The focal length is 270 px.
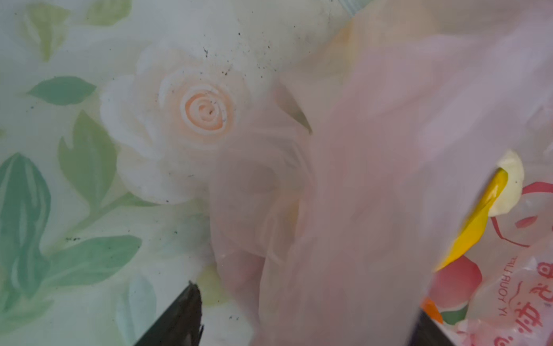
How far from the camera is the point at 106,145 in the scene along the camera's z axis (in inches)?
6.35

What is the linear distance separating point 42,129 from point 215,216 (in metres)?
0.10

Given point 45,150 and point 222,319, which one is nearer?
point 45,150

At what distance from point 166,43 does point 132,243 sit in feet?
0.39

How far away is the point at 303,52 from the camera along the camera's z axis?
0.21 metres

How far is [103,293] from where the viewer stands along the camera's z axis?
0.16 m

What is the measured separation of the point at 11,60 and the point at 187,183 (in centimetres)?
10.8

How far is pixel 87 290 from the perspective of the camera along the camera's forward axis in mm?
155

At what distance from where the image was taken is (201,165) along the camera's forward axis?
179 millimetres

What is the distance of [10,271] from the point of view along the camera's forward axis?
145mm

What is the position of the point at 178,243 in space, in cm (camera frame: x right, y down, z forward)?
(-5.9, 3.9, 17.1)

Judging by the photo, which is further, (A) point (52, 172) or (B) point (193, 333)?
(A) point (52, 172)

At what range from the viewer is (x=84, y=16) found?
6.31 inches

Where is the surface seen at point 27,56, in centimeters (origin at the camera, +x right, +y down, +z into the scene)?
(-13.5, -6.0, 15.0)

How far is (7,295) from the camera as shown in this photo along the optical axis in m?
0.14

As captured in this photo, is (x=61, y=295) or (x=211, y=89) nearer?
(x=61, y=295)

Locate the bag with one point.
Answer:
(459, 85)

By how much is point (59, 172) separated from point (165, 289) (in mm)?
84
